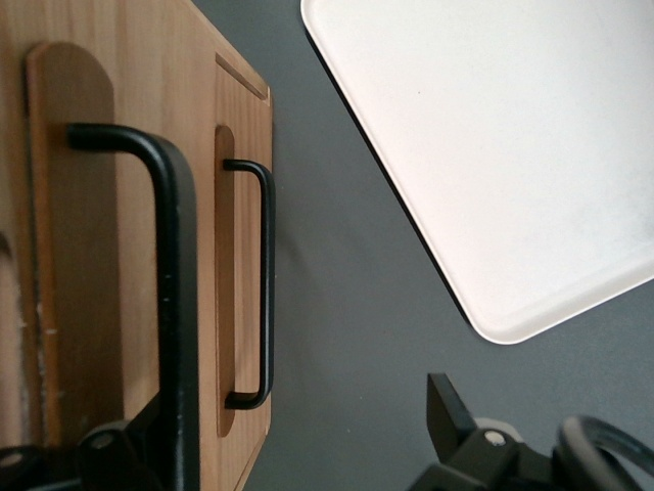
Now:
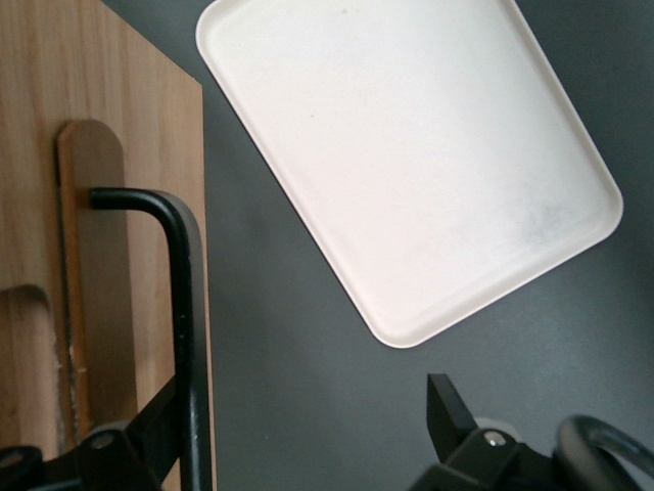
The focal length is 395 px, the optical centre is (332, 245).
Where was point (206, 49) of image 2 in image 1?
[310, 18]
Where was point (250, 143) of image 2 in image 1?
[351, 120]
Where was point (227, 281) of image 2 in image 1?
[317, 266]
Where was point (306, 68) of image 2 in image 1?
[416, 40]
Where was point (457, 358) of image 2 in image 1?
[561, 359]
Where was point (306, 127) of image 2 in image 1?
[412, 104]
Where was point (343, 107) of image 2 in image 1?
[454, 84]
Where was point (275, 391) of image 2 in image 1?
[361, 383]
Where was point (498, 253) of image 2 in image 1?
[615, 246]
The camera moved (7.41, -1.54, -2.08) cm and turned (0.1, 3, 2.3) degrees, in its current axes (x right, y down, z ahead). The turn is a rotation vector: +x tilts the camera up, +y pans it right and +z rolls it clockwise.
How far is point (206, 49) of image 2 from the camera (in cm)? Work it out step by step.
Same point in image 1: (310, 18)
Lens distortion: small
Corrected for the turn = (310, 18) rotated by (-0.1, -3, -2.3) degrees = (280, 19)
Parallax in x = 280 - 206 = 74 px
Pixels from centre = 280 - 332 = -52 px
Depth = (focal length × move right - pixels from centre × move ahead) / parallax = (395 × 7.41 - (-52) × (-2.08)) / 74 = (2926.95 - 108.16) / 74 = 2818.79 / 74 = 38.1 cm
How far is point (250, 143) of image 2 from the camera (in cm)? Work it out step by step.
Same point in image 1: (351, 120)
Lens distortion: small
Corrected for the turn = (351, 120) rotated by (-0.1, -3, -2.3) degrees = (325, 121)
Parallax in x = 325 - 250 = 75 px
Pixels from centre = 325 - 332 = -7 px
Depth = (focal length × move right - pixels from centre × move ahead) / parallax = (395 × 7.41 - (-7) × (-2.08)) / 75 = (2926.95 - 14.56) / 75 = 2912.39 / 75 = 38.8 cm
